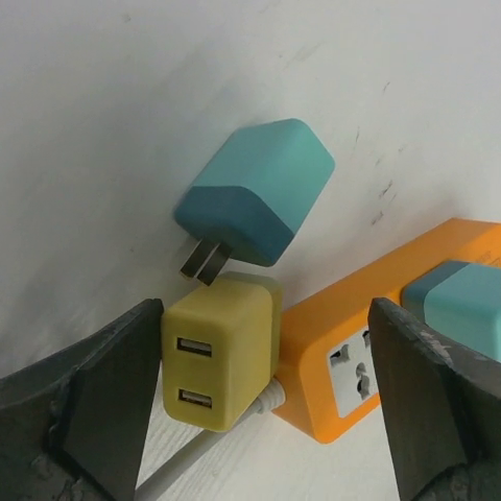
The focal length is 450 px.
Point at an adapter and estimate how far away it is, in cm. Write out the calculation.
Position in the image: (254, 192)
Opposite edges: (197, 276), (303, 122)
Size in pixels = sqrt((303 - 197)^2 + (276 - 122)^2) = 187 px
Real size ≈ 6.2 cm
Depth = focal length * real size / size in pixels = 450 * 6.2 / 187 = 14.9 cm
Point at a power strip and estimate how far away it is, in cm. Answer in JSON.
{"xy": [325, 375], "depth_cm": 18.2}
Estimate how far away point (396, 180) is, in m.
0.24
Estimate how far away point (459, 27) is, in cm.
25.0
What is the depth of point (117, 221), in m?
0.15
